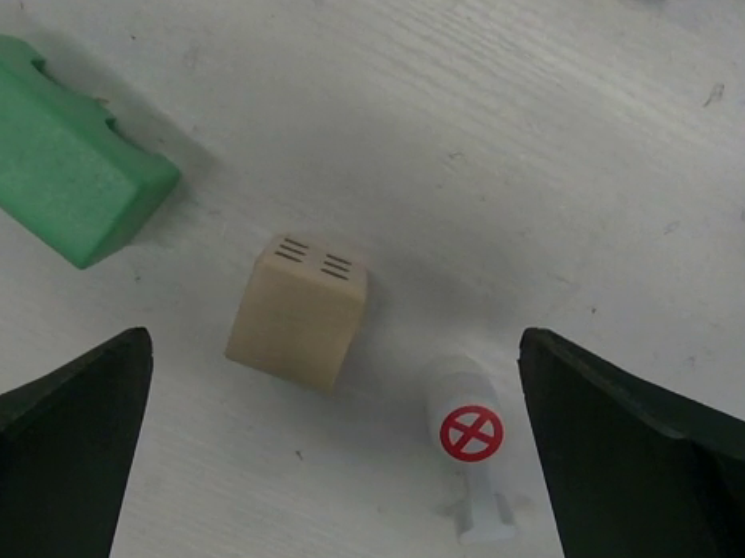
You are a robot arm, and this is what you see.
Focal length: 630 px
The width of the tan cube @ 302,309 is 2.9 cm.
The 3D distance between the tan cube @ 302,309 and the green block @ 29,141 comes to 7.8 cm.
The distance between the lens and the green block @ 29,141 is 15.3 cm.
